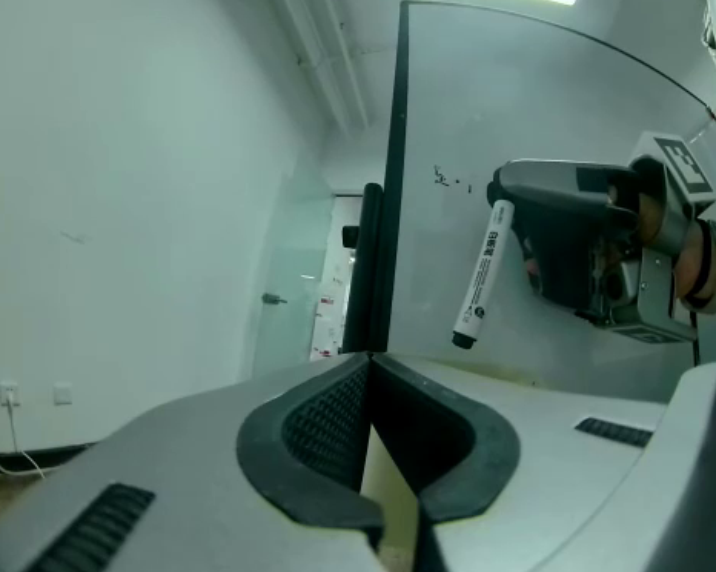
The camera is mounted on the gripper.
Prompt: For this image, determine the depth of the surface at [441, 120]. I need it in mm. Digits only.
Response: 244

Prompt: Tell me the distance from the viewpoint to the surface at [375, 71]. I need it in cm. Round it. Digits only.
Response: 189

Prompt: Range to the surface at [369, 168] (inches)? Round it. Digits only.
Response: 98

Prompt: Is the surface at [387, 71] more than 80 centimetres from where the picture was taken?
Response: yep

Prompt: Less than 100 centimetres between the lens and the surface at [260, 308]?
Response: nope

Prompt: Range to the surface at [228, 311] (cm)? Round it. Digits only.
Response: 162

